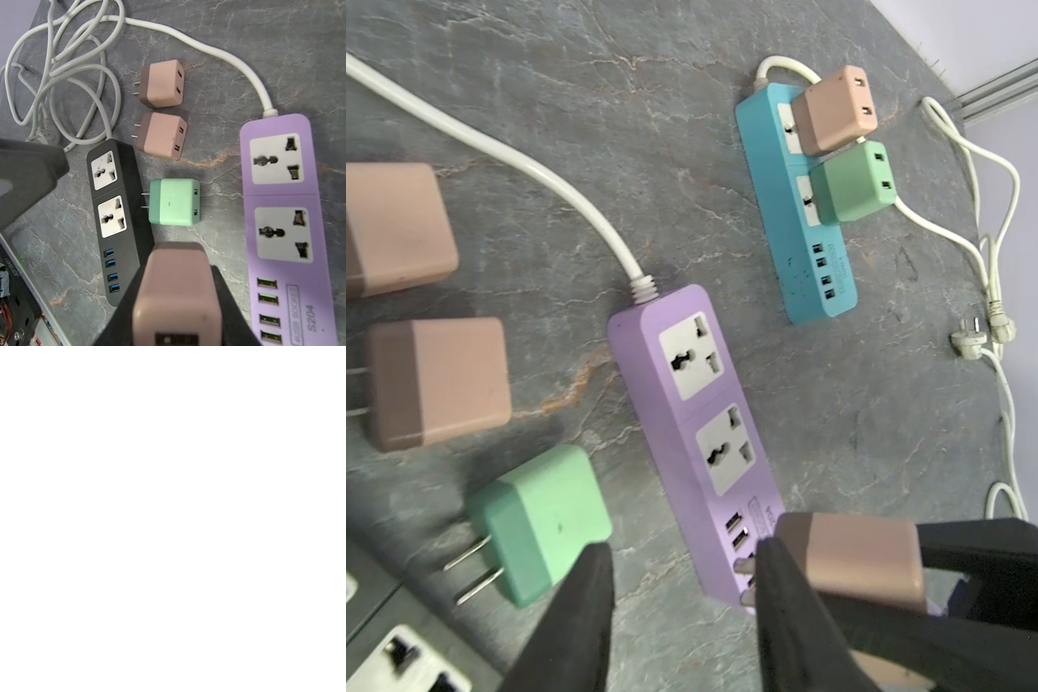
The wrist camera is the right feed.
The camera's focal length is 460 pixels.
**Question:** L/R offset to the mint-green cube plug at <540, 521> from the tips in centimetres? Roughly is fine.
**Answer:** 5 left

**Question:** What's the camera depth reading for the mint-green cube plug at <540, 521> in centimetres? Roughly is fine. Digits only.
**Answer:** 18

